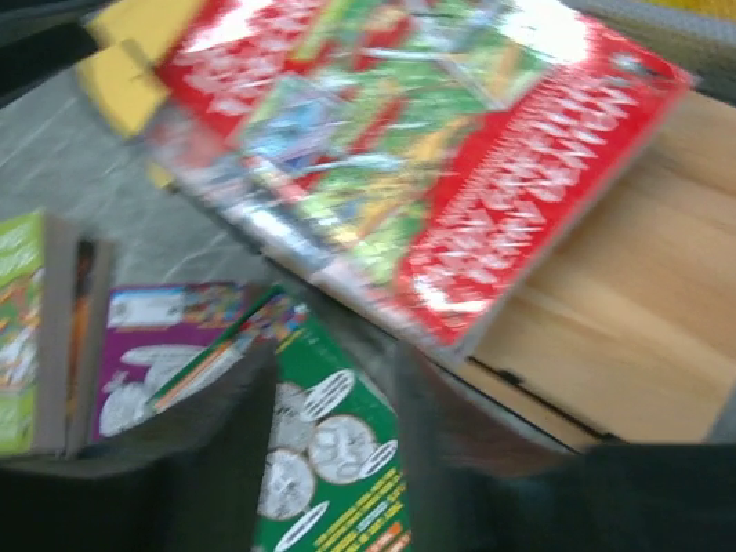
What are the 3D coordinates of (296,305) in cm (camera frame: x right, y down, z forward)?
(-5.0, 2.1, 37.8)

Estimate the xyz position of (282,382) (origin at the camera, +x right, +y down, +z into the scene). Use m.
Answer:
(-0.059, 0.074, 0.371)

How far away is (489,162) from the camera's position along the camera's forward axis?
20.9 centimetres

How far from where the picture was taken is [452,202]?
0.686 ft

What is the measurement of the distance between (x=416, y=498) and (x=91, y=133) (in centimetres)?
55.0

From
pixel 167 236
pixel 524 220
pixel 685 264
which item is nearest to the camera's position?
pixel 524 220

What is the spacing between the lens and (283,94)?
0.779 ft

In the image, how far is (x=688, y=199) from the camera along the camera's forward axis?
0.761ft

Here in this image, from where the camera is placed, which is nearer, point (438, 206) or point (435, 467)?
point (435, 467)

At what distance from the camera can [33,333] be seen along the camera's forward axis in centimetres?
42.4

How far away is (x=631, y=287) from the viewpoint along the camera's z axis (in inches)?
8.93

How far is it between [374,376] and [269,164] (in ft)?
0.718

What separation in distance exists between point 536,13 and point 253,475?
20.2cm

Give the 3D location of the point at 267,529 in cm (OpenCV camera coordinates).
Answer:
(-6.7, 16.9, 35.4)

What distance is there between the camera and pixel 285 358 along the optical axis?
37.4 cm

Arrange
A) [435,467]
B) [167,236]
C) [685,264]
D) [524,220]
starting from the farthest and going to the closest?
[167,236] → [685,264] → [524,220] → [435,467]

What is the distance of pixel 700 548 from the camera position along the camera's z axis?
0.030 meters

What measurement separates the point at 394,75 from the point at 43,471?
0.214 metres

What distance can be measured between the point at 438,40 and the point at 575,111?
0.063 m

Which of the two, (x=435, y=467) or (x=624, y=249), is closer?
(x=435, y=467)

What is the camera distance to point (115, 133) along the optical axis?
0.521 meters

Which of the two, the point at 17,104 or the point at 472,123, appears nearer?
the point at 472,123

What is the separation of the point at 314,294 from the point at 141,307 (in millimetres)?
142
